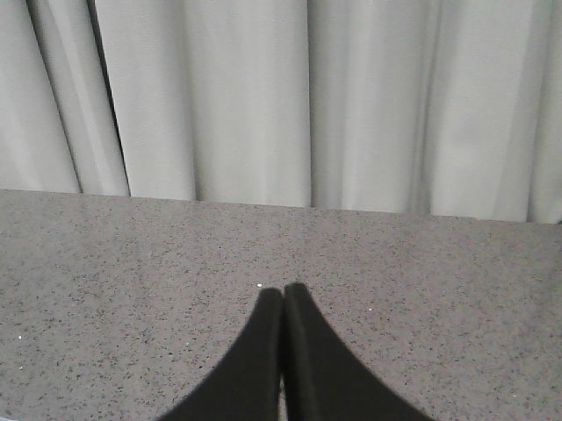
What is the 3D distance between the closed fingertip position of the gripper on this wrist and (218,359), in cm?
27.9

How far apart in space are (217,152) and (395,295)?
12.35 inches

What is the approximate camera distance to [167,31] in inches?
20.73

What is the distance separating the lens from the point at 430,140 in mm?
574

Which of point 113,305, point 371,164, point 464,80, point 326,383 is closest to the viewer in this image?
point 326,383

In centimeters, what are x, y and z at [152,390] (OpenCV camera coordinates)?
(-10.4, 14.9, 34.2)

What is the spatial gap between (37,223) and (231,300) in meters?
0.300

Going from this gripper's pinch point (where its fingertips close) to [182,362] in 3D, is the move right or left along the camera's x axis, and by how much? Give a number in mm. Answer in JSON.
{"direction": "left", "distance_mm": 87}

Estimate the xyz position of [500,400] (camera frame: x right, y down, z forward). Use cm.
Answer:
(16.9, 15.6, 33.9)

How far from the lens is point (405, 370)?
1.190 feet

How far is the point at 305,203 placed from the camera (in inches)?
24.01

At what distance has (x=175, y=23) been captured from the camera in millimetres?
530

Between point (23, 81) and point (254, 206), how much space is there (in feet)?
1.119

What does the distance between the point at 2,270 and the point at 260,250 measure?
281 millimetres

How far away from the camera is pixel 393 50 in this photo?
19.99 inches

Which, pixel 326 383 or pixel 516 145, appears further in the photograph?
pixel 516 145

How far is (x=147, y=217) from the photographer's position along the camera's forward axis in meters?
0.576

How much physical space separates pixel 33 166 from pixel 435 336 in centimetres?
57.4

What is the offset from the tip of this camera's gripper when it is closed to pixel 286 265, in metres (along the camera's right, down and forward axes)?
(0.002, 0.041, 0.372)

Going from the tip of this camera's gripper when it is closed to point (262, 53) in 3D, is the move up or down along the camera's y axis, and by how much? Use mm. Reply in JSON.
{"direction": "up", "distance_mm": 211}

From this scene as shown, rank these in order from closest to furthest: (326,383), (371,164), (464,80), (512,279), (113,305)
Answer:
(326,383) → (113,305) → (512,279) → (464,80) → (371,164)

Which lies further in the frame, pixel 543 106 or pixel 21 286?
pixel 543 106

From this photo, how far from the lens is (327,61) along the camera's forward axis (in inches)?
20.99

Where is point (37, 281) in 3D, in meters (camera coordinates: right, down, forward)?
(-0.259, 0.084, 0.455)

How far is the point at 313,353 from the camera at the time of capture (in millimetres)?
80

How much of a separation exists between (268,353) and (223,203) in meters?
0.544
